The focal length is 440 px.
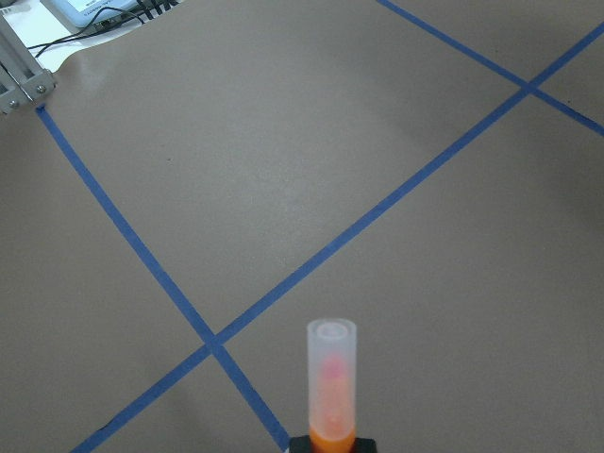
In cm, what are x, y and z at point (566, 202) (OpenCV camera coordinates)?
(23.0, -2.3, 38.0)

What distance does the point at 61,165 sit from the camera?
45.3cm

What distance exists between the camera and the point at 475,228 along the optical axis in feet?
1.23

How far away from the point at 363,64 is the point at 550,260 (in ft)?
0.92

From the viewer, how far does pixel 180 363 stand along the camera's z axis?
1.121 ft

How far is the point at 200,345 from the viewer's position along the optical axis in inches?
13.68

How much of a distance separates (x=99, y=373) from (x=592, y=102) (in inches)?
20.21

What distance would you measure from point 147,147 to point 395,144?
9.96 inches

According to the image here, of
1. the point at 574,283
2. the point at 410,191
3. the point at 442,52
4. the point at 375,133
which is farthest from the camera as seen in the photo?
the point at 442,52

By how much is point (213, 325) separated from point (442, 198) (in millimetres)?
227

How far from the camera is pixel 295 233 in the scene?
389 millimetres

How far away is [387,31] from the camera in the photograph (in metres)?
0.51

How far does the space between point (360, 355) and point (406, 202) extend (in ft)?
0.47

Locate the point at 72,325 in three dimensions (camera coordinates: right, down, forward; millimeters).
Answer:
(-192, 81, 366)

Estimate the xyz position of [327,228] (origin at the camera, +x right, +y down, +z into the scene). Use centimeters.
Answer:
(2.3, 0.0, 38.9)

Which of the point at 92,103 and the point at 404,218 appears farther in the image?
the point at 92,103

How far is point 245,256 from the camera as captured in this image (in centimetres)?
38.3

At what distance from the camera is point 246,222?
0.40 metres

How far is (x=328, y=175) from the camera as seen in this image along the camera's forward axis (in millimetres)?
417

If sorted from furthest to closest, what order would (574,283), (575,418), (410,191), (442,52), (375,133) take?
(442,52) > (375,133) > (410,191) > (574,283) > (575,418)

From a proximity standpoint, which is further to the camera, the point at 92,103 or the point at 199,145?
the point at 92,103

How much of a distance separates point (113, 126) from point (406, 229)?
32.7cm

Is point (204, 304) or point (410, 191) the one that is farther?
point (410, 191)
